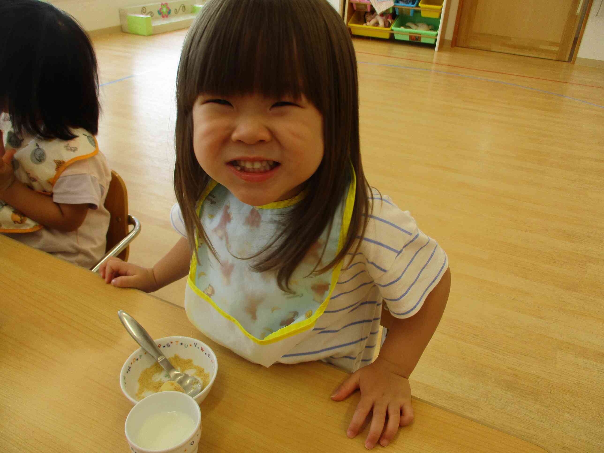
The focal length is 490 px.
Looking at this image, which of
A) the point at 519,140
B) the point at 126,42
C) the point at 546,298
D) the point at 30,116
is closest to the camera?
the point at 30,116

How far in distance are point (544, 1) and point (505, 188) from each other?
3541mm

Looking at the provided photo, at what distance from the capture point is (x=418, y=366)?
1.43 metres

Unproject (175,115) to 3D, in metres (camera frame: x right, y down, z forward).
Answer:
(-0.77, -0.68, 2.97)

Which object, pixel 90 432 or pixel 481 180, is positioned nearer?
pixel 90 432

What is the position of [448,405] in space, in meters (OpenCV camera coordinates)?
(0.40, 0.49, 1.33)

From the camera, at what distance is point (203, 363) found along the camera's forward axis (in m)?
0.58

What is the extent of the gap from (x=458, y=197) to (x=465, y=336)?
37.7 inches

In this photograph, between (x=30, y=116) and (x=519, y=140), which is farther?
(x=519, y=140)

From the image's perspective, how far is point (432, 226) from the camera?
2.11 metres

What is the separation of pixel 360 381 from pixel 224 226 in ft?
0.96

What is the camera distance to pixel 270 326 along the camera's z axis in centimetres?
67

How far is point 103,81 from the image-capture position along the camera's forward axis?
367 centimetres

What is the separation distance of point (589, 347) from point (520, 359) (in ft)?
0.81

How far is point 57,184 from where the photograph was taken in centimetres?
103

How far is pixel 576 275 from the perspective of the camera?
1.84 metres

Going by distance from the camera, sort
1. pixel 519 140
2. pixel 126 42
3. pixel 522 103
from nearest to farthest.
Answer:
pixel 519 140
pixel 522 103
pixel 126 42

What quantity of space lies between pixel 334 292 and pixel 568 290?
1435mm

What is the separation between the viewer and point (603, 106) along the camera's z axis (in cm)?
370

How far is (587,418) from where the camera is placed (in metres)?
1.31

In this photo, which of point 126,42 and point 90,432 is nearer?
point 90,432

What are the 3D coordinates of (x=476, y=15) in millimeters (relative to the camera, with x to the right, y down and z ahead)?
(1895, -2290, 5289)

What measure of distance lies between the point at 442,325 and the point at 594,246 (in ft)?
2.98
